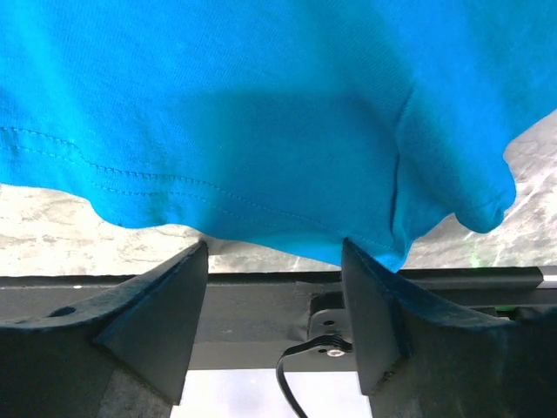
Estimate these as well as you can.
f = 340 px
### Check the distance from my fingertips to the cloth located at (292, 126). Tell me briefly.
My estimate: 62 mm.

